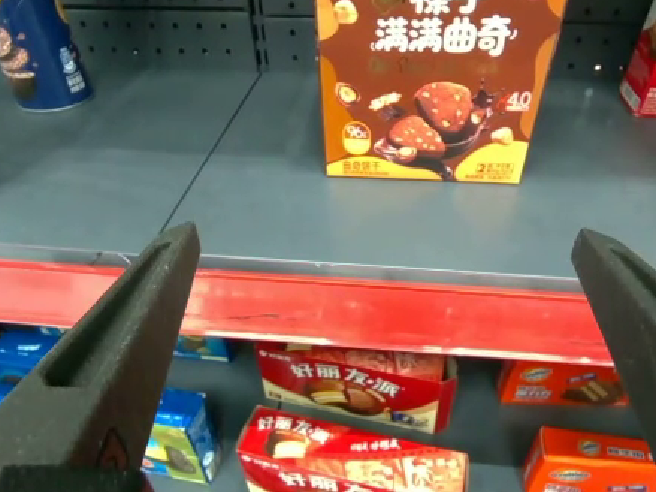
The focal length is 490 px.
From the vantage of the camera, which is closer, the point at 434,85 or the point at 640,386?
the point at 640,386

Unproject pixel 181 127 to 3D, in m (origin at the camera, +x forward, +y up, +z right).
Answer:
(0.413, 0.097, -0.119)

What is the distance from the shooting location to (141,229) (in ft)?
1.029

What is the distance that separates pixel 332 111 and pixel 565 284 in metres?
0.172

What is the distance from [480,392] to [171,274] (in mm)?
632

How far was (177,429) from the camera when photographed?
0.516m

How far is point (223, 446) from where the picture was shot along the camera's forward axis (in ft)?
2.042

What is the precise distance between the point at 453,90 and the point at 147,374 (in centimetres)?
25.4

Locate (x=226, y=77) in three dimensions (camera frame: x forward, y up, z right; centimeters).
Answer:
(49.0, 16.5, -9.8)

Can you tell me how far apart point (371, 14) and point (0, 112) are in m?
0.359

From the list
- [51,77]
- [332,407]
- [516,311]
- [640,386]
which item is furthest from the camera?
[332,407]

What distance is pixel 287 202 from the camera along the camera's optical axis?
32.8 cm

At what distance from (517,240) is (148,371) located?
248mm

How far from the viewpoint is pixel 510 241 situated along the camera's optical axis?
0.950 ft

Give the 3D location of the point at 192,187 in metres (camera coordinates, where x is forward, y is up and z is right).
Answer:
(0.346, 0.040, -0.093)

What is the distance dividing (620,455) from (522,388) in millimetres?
146

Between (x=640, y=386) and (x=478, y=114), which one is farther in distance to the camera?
(x=478, y=114)

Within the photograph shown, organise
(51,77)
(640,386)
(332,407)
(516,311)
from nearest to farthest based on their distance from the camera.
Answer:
1. (640,386)
2. (516,311)
3. (51,77)
4. (332,407)

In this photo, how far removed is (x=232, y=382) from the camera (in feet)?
2.244

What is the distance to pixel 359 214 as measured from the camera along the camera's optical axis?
315 millimetres

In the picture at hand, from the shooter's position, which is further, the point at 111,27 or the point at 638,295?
the point at 111,27

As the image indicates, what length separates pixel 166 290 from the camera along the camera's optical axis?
0.104 metres

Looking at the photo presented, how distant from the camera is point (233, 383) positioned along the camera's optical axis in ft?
2.237
